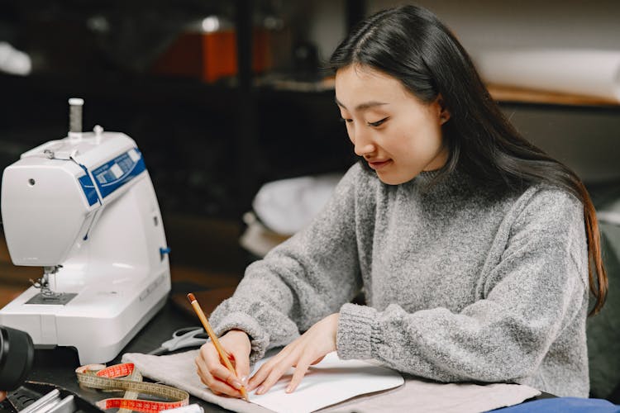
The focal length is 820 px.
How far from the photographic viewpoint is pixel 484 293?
131 cm

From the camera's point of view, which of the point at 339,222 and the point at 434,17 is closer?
the point at 434,17

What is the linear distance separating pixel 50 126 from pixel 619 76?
2759 mm

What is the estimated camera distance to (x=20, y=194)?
125 cm

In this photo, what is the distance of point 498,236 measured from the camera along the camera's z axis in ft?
4.30

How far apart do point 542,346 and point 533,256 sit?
0.13m

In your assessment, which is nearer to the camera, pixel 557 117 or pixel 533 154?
pixel 533 154

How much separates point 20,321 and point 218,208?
6.14 feet

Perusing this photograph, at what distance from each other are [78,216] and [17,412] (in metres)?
0.33

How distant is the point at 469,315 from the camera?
122 centimetres

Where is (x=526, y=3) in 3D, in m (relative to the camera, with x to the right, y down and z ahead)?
(0.69, -0.65, 2.60)

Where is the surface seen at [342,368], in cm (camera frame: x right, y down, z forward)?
(5, 25, 125)

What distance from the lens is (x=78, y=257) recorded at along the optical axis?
57.6 inches

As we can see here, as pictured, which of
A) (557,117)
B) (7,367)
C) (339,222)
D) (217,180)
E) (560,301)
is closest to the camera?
(7,367)

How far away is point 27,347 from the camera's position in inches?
40.1

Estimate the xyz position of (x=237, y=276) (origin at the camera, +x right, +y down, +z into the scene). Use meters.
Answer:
(-0.31, 0.30, 3.54)

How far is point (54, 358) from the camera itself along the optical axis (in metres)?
1.32

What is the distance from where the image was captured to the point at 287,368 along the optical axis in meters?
1.19

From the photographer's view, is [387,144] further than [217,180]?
No

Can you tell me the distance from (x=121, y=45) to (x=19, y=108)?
97 cm

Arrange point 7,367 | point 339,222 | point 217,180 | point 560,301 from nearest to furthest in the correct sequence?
point 7,367 < point 560,301 < point 339,222 < point 217,180

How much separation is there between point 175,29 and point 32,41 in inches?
33.5

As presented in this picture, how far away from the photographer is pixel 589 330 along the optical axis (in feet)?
5.99
